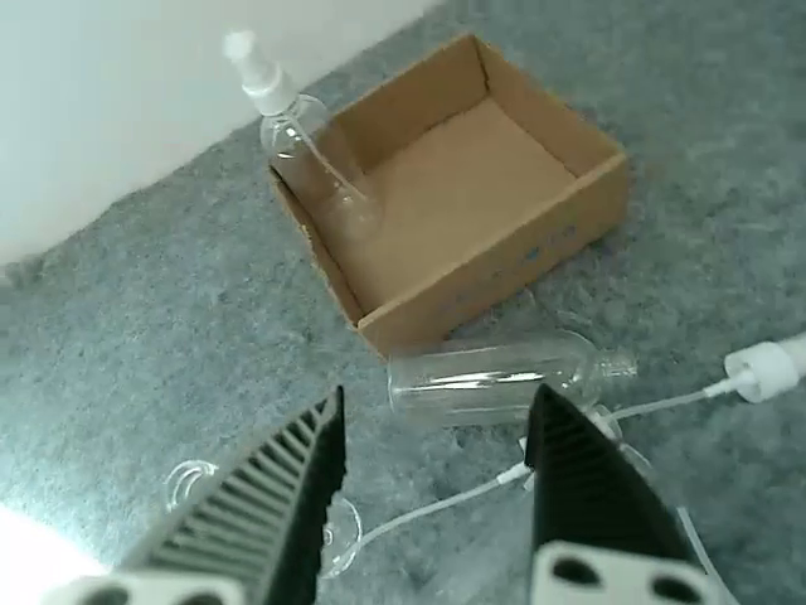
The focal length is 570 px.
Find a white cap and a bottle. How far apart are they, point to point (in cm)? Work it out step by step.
White cap: at (270, 87), depth ≈ 28.8 cm
Bottle: at (306, 145), depth ≈ 32.1 cm
Gap across the image ≈ 2.4 cm
Depth gap = 32.1 - 28.8 = 3.3 cm
Straight-line distance = √(gap across the image² + depth gap²) = √(2.4² + 3.3²) = 4.1 cm
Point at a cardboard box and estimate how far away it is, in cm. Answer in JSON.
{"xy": [496, 183], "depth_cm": 36.1}
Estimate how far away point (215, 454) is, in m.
0.333
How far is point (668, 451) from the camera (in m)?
0.254
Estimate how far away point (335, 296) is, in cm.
30.3
